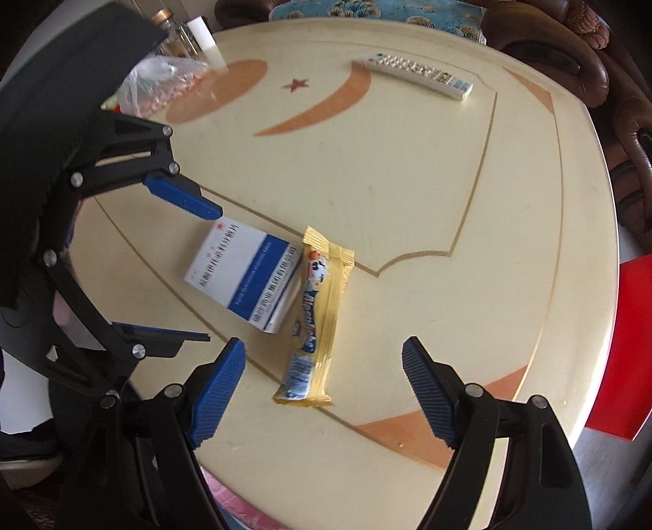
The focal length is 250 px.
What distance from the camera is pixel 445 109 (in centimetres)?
20.9

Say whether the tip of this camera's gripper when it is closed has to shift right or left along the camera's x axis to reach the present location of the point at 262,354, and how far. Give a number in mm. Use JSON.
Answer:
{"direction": "left", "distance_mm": 45}

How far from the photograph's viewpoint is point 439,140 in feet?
0.65

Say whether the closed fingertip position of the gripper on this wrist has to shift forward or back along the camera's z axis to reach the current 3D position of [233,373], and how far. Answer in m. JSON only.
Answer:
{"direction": "back", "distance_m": 0.032}

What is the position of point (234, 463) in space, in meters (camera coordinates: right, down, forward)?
(-0.070, 0.149, 0.148)

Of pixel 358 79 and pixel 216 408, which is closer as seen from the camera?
pixel 216 408

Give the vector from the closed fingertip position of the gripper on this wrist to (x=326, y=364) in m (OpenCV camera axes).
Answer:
(0.001, 0.014, 0.008)

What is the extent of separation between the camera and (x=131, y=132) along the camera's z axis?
94 millimetres

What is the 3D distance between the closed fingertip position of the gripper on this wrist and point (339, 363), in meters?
0.04

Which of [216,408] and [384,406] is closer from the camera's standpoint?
[216,408]

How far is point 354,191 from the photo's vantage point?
195mm

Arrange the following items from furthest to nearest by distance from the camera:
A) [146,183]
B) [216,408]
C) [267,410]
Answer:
[267,410], [146,183], [216,408]

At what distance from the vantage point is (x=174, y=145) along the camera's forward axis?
0.27 metres

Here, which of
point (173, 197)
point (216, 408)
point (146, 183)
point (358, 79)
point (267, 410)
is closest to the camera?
point (216, 408)

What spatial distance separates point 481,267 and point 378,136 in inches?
5.95

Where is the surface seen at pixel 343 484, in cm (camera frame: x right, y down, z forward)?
(1.5, 15.0, 13.2)

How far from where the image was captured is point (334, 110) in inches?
9.09

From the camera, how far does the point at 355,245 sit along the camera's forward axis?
182mm

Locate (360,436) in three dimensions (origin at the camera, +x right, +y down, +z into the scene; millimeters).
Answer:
(26, 108, 143)

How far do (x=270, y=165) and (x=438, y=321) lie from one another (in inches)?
7.82

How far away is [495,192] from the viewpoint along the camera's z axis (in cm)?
17.3

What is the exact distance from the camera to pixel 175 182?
0.12 meters

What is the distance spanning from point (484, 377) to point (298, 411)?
0.437ft

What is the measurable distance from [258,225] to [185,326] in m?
0.11

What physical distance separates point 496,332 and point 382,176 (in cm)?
15.3

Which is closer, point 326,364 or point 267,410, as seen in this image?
point 326,364

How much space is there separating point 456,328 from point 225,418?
183 mm
